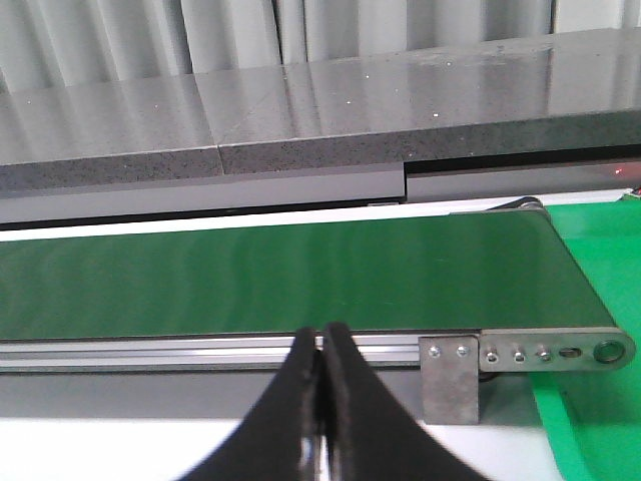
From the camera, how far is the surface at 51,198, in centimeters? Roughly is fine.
I'd say 69 cm.
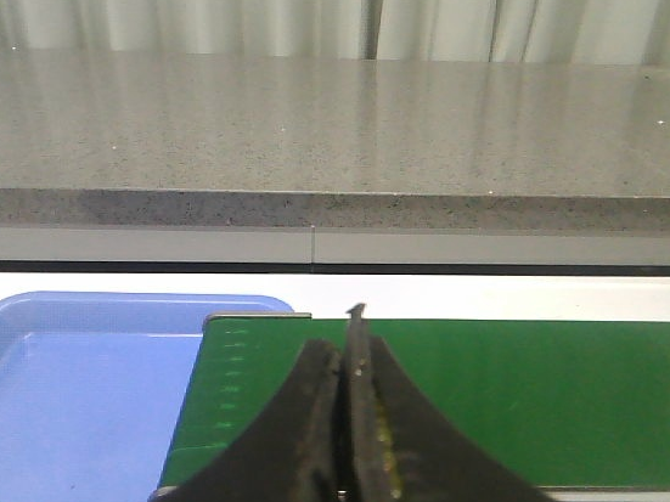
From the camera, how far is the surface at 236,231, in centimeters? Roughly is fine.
I'd say 61 cm.
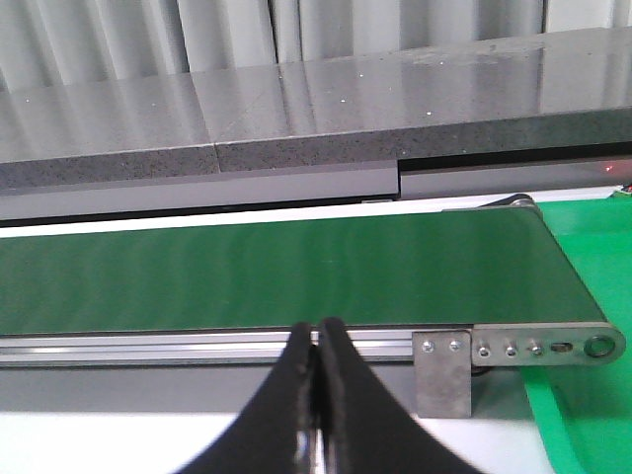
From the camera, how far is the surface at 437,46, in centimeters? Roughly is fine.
I'd say 107 cm.
